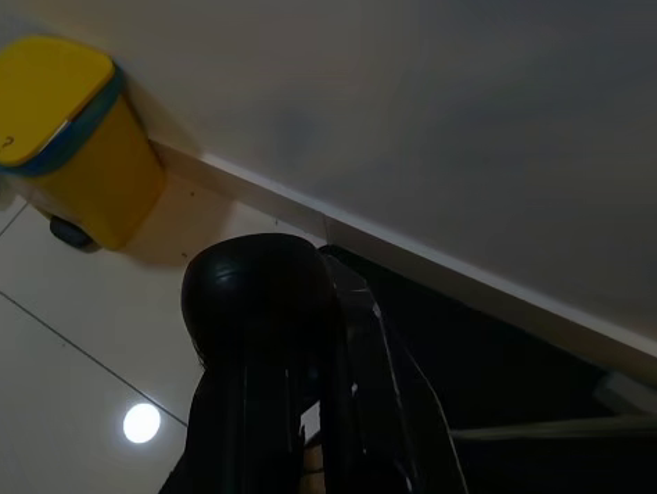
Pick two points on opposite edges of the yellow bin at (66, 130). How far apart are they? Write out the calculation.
True size ~ 19.1 cm
Edges: (28, 183), (114, 67)
Apparent size = sqrt((114 - 28)**2 + (183 - 67)**2) = 144 px
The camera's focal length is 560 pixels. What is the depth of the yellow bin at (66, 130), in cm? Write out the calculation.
Depth = focal length * true size / apparent size = 560 * 19.1 / 144 = 74.3 cm
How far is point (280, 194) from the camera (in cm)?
79.2
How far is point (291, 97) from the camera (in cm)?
58.0
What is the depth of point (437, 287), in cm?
73.7
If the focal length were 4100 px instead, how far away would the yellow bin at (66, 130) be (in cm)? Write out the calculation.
Depth = focal length * true size / apparent size = 4100 * 19.1 / 144 = 543.8 cm
